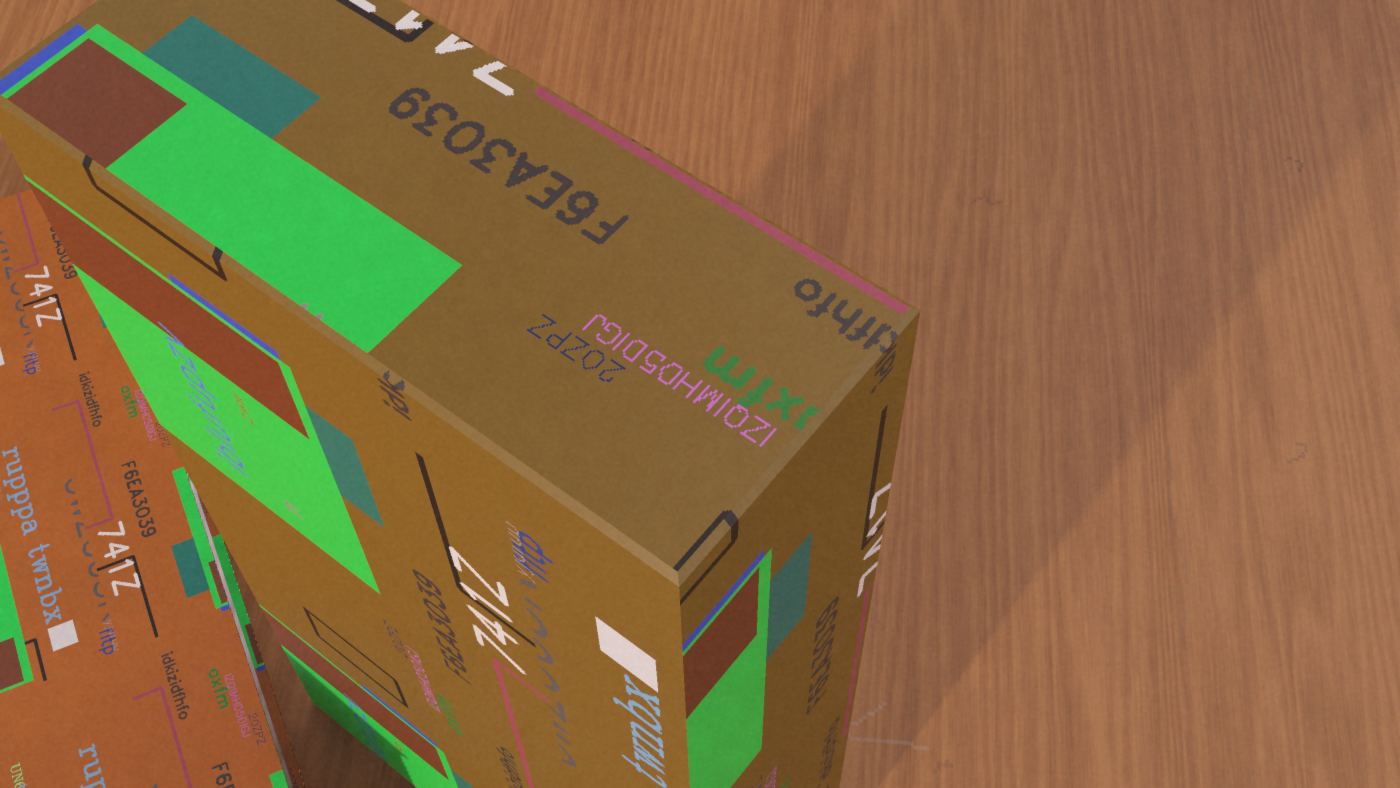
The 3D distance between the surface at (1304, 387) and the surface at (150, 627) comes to 24.7 centimetres.
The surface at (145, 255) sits 18.3 centimetres from the camera.
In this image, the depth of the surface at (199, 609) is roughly 30.6 centimetres.
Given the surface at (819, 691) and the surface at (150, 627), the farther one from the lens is the surface at (150, 627).
